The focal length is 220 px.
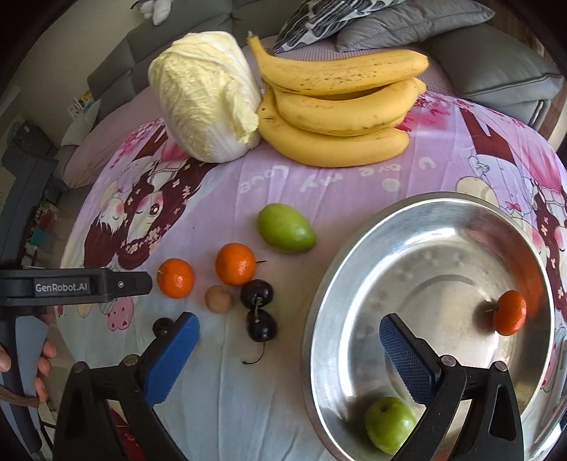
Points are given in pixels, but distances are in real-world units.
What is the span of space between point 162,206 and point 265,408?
0.906ft

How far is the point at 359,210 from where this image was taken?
18.8 cm

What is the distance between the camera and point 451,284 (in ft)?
0.474

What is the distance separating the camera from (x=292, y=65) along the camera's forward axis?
0.148 meters

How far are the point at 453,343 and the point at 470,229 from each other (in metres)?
0.099

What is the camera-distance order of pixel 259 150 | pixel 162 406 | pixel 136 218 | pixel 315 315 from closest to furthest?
pixel 315 315 < pixel 162 406 < pixel 259 150 < pixel 136 218

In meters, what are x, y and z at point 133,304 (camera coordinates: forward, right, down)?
(0.220, -0.196, 0.068)

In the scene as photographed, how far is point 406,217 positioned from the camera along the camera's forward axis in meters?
0.150

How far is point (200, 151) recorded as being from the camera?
22.3cm

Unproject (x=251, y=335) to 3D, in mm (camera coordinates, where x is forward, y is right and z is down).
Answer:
(157, -28, 66)

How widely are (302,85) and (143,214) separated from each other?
0.277 meters

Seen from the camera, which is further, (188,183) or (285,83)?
(188,183)

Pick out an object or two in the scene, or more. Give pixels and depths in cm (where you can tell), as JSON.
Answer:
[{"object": "steel bowl", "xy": [354, 266], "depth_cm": 15.2}, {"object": "cherries", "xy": [259, 312], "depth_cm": 16.5}, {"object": "napa cabbage", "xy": [204, 96], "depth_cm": 14.7}, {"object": "tangerine", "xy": [509, 312]}, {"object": "green fruit", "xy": [390, 429]}]

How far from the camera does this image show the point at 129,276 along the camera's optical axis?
142 mm

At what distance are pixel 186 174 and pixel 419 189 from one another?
0.294 metres

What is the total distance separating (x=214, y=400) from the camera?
156 millimetres

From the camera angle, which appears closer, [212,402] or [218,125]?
[212,402]

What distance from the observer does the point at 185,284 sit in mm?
191
